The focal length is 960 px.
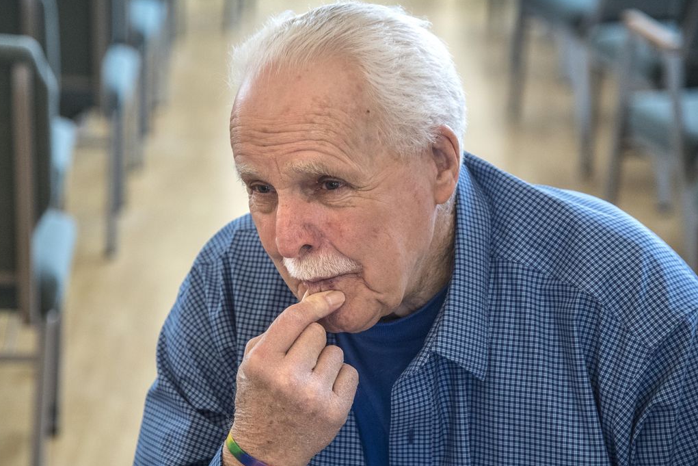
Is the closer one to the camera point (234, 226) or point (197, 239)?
point (234, 226)

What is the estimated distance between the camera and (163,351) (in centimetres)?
129

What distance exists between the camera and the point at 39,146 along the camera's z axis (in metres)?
1.98

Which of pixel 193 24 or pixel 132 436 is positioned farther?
pixel 193 24

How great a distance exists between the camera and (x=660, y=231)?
357cm

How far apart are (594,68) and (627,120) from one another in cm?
173

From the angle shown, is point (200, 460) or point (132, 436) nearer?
point (200, 460)

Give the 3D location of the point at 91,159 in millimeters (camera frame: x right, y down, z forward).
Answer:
(-1117, -318, 4149)

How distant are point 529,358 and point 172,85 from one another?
4.20m

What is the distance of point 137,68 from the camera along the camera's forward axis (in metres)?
3.72

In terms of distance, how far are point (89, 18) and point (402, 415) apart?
2.16 m

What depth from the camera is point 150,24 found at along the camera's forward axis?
13.0ft

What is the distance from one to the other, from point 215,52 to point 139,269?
8.71 ft

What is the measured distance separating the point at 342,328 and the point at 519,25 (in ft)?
12.6

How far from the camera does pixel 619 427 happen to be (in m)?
1.13

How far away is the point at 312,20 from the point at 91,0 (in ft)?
6.64

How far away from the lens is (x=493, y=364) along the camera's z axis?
1.20m

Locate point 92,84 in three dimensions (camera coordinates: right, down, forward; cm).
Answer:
(-81, -47, 303)

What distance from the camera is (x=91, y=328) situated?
9.64 feet

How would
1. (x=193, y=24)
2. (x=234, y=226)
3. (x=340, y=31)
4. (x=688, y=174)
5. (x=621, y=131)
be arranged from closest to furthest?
(x=340, y=31), (x=234, y=226), (x=688, y=174), (x=621, y=131), (x=193, y=24)

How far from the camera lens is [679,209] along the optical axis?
372 centimetres

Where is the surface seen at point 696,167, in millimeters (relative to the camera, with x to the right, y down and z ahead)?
(1083, -204, 2999)

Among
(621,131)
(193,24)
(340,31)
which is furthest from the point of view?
(193,24)
